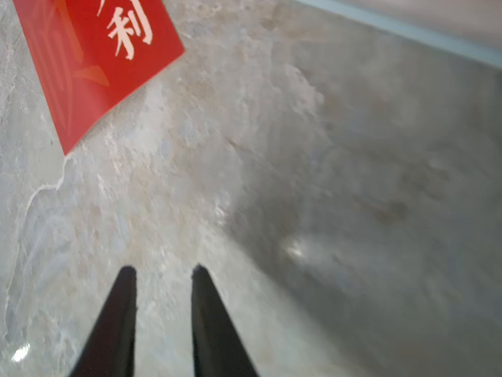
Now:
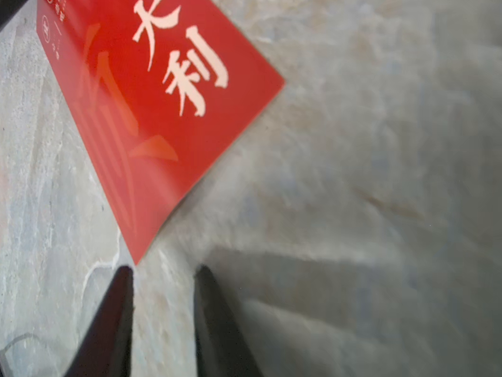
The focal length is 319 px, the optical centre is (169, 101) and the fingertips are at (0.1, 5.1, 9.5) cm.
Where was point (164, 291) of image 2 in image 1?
[99, 203]
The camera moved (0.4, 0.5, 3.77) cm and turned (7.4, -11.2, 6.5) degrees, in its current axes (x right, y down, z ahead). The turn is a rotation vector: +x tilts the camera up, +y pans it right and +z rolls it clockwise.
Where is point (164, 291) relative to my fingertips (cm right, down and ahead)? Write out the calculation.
Same point in image 1: (99, 203)
Lens distortion: small, but non-square pixels can throw off triangulation
Depth ≈ 11.5 cm
Right of the camera ≈ -0.2 cm
Down from the camera ≈ 6.4 cm
Offset = (right, down, depth) − fingertips = (-0.2, 6.4, 11.5) − (0.1, 5.1, 9.5) = (-0.3, 1.3, 2.0) cm
Is that point where the fingertips would close? no
